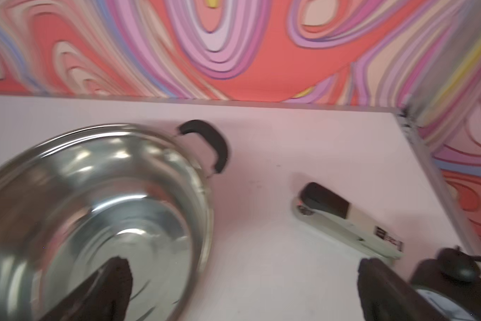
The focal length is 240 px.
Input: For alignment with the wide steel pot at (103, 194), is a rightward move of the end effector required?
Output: no
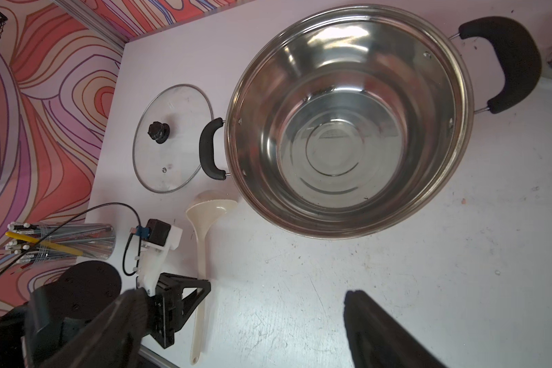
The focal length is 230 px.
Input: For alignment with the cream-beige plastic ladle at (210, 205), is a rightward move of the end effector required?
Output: no
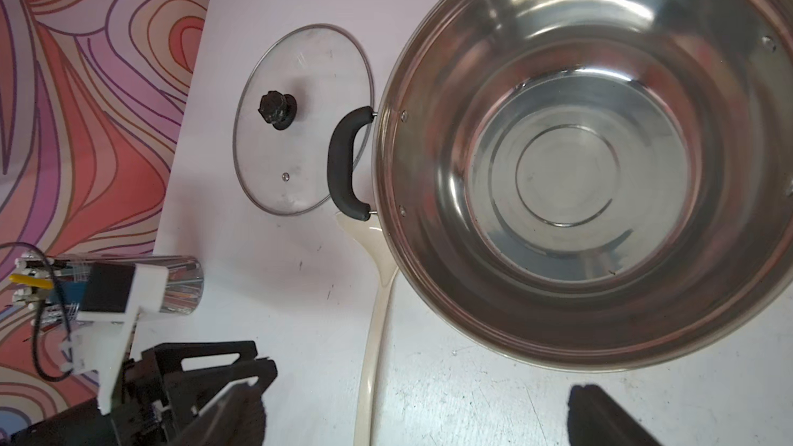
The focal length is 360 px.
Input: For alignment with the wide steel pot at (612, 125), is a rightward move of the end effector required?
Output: yes
